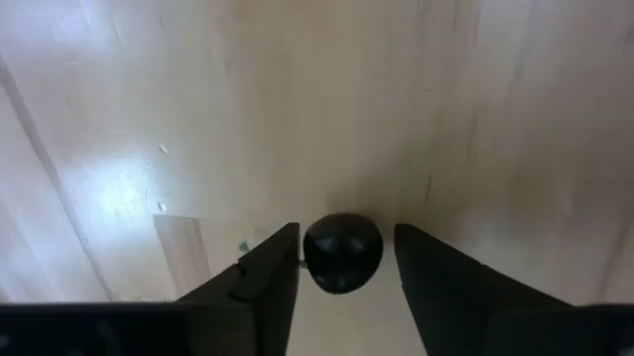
In terms of depth, which comes first from the camera: the spot at (534,65) or the spot at (143,176)?
The spot at (534,65).
How far away does the spot at (205,73) sit from the point where this was shot? Spell it out.
Ten centimetres.
distance camera the dark berry at (341,251)
Spell it out.
Ten centimetres.
